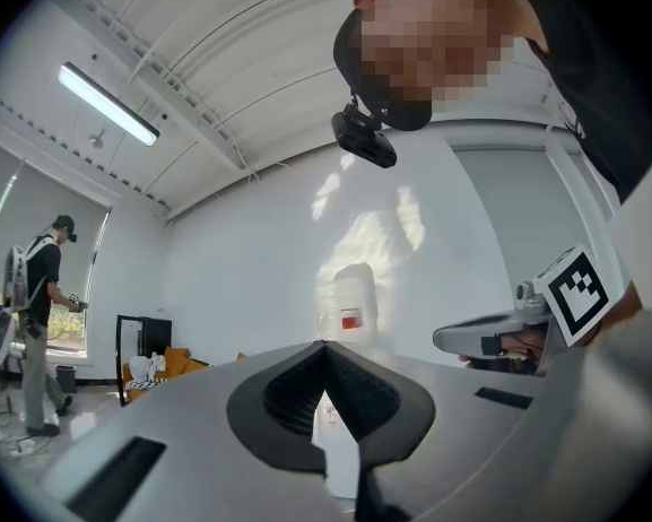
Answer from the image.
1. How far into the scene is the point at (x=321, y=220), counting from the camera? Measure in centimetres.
roughly 142.8cm
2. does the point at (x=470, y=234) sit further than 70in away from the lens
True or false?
false
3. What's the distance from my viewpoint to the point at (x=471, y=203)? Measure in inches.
roughly 41.2in
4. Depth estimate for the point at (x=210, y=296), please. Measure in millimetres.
roughly 1642mm
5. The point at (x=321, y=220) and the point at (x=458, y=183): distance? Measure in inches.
roughly 47.0in
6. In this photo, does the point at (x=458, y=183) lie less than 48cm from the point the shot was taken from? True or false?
false
